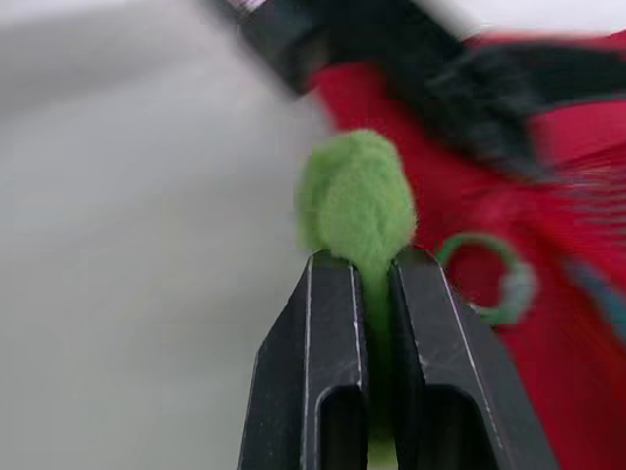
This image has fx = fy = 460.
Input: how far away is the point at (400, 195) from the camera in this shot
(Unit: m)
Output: 0.086 meters.
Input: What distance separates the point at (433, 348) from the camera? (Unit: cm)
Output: 6.1 centimeters.
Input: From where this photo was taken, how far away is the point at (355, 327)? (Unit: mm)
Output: 64 millimeters.
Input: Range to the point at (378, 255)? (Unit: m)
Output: 0.078 meters.
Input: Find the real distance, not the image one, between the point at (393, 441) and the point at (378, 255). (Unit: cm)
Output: 3.0 centimeters.
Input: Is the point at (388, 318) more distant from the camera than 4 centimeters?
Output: Yes.
